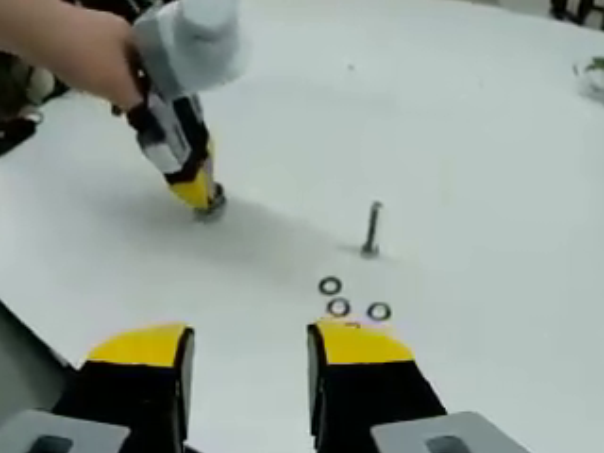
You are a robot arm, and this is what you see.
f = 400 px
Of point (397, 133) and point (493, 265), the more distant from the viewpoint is point (397, 133).
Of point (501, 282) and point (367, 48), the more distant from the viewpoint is point (367, 48).
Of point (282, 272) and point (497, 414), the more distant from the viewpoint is point (282, 272).
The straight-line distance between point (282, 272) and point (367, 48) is 53.1 cm.
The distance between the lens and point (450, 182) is 42.7 cm.
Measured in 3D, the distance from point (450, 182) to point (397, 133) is 10.8 cm.
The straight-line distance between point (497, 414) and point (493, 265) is 14.3 cm.
